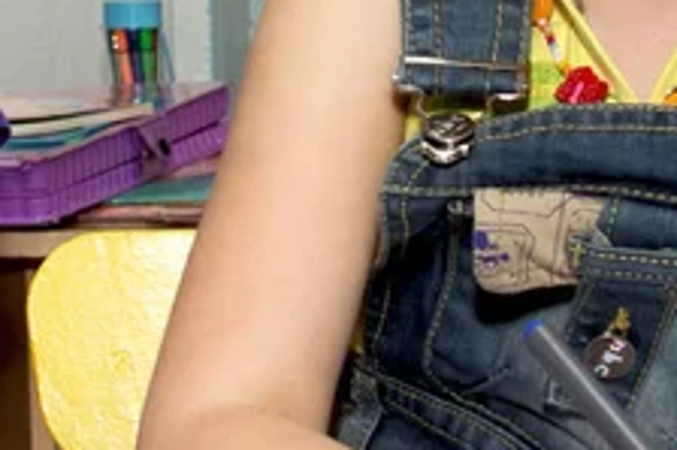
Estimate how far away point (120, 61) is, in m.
1.883
